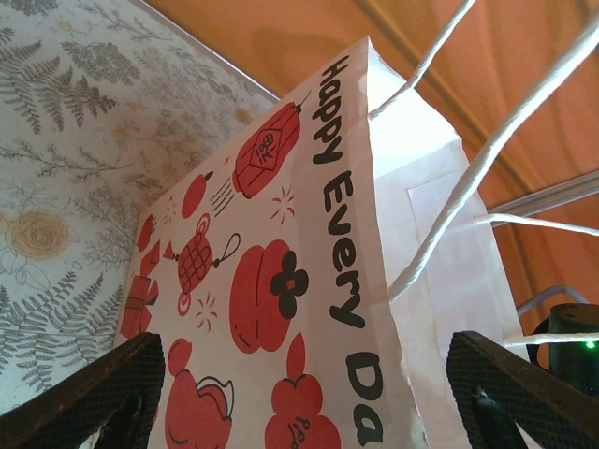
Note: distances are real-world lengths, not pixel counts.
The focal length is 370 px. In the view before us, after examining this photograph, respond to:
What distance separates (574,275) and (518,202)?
199 millimetres

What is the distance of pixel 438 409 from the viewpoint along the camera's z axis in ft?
0.687

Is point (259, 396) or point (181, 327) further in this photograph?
point (181, 327)

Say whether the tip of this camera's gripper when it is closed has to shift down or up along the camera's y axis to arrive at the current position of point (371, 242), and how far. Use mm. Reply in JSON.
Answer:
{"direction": "up", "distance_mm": 26}

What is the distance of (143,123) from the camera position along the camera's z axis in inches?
15.35

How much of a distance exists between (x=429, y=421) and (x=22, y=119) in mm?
382

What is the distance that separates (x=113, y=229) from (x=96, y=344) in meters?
0.100

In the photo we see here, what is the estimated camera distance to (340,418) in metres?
0.128

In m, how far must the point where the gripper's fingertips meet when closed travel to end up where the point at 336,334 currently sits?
0.041

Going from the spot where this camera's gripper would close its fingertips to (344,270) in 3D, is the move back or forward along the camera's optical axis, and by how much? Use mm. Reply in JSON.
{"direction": "forward", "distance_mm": 41}

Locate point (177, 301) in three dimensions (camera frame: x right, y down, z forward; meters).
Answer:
(-0.076, 0.049, 0.227)

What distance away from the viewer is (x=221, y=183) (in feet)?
0.760

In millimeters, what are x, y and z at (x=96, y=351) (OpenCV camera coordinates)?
(-160, 101, 284)

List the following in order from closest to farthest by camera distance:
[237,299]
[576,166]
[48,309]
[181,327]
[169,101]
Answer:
[237,299]
[181,327]
[48,309]
[169,101]
[576,166]

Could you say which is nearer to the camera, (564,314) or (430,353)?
(430,353)

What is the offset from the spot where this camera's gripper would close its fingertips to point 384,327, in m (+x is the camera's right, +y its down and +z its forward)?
(0.025, 0.001, 0.022)

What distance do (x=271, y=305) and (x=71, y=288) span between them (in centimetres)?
20.8

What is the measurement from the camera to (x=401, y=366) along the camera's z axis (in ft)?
0.364

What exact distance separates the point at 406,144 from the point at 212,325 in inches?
6.58

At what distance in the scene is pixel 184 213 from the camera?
26.2cm

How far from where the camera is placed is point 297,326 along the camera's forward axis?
0.152m

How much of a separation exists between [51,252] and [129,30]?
28.1 cm

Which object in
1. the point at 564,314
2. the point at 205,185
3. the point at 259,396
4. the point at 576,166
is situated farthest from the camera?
the point at 576,166

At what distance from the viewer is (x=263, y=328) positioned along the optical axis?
0.167 metres

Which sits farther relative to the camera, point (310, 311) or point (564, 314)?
point (564, 314)

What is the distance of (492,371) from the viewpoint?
7.4 centimetres

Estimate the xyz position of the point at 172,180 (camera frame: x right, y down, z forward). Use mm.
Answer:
(-136, -46, 390)
